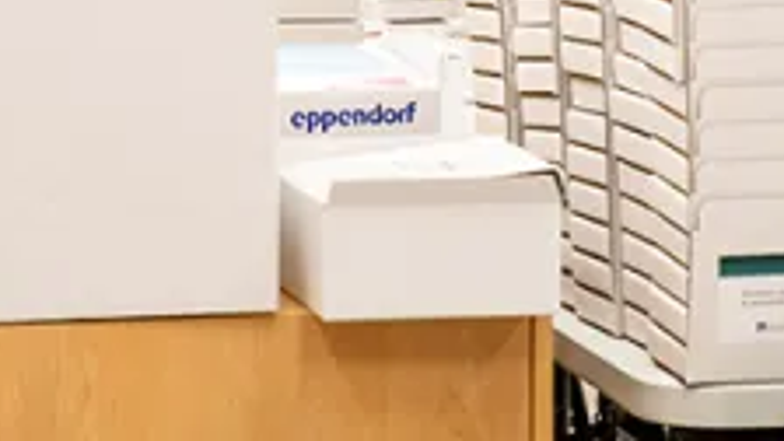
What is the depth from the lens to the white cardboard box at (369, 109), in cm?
484.4
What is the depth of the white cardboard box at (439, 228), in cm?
444.9
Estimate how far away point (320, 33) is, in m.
6.230
